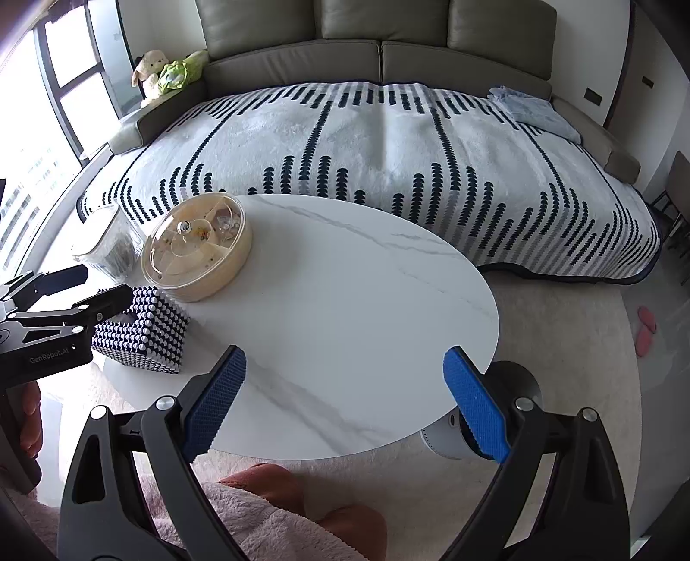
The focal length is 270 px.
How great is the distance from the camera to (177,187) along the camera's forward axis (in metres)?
0.648

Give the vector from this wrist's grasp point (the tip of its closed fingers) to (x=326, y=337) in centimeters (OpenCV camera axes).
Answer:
(-2.9, 5.6, 27.4)

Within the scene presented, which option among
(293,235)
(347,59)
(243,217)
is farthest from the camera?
(347,59)

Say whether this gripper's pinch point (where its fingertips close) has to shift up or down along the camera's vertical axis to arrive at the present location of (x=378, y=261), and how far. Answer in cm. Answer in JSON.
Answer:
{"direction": "up", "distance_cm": 6.6}

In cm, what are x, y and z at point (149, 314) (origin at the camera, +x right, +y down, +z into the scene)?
(-28.4, 5.3, 30.9)

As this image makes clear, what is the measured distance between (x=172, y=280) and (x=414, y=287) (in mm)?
440

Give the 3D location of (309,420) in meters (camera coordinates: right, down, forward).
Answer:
(-0.049, 0.202, 0.335)

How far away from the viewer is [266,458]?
303mm

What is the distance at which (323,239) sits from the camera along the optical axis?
50.7 centimetres

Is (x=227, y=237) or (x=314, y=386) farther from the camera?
(x=227, y=237)

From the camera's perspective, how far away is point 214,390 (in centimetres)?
9.1

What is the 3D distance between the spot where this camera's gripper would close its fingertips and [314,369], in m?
0.270

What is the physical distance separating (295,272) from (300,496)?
0.501 m

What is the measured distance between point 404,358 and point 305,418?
0.172m

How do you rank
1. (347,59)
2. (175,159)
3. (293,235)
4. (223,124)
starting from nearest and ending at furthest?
(293,235), (175,159), (223,124), (347,59)

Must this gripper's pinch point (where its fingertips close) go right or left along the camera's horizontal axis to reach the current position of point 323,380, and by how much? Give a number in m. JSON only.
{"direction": "left", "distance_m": 0.032}

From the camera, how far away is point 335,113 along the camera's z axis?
74.2 centimetres

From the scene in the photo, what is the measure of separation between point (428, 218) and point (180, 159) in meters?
0.786

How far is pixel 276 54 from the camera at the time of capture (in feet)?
2.930

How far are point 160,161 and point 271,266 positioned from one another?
26.38 inches

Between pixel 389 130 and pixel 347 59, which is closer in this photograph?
pixel 389 130

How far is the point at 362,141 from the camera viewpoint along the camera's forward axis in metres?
0.657

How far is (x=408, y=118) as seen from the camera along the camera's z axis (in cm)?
72.4

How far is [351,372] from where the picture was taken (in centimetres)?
37.2

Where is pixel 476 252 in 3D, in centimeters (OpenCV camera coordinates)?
(41.5, -8.0, 75.7)

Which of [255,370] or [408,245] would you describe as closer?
[255,370]

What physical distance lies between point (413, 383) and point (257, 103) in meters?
1.075
